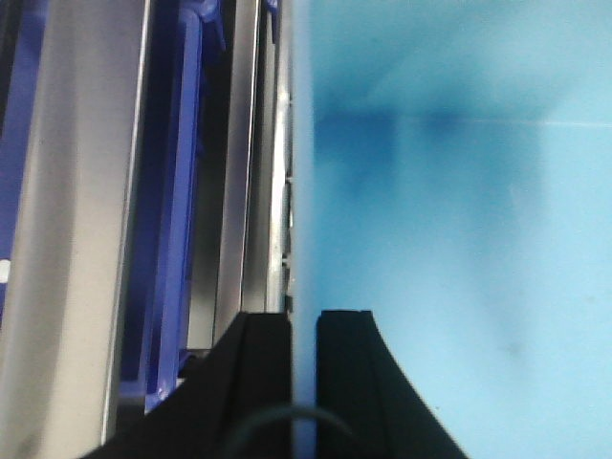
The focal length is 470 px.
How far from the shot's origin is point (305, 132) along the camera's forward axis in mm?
104

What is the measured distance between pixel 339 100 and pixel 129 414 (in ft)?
0.529

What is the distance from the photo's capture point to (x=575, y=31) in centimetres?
17.0

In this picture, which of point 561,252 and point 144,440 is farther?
point 561,252

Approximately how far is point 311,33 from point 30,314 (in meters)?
0.138

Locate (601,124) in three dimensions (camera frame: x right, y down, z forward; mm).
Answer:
(135, -37, 210)

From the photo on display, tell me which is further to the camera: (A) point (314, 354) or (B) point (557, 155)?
(B) point (557, 155)

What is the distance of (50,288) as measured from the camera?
167 mm

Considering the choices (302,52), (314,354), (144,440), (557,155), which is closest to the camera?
(144,440)

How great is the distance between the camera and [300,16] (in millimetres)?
106

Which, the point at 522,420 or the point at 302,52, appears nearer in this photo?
the point at 302,52

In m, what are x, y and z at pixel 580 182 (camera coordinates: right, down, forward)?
(0.123, -0.011, 0.204)

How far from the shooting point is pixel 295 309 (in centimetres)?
9.1

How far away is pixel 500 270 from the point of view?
0.196 meters

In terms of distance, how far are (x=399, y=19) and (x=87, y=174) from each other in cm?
12.5

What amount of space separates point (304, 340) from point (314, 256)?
0.397ft

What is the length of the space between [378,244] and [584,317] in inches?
3.47

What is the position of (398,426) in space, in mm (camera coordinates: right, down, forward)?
(16, 33, 71)

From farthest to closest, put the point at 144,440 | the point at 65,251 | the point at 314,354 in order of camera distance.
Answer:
the point at 65,251, the point at 314,354, the point at 144,440

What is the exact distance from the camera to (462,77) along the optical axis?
19.6 centimetres

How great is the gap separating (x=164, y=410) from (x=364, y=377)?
0.034 meters

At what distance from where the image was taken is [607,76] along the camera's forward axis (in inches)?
7.66

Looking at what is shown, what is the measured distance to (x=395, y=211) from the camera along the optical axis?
20.1 centimetres
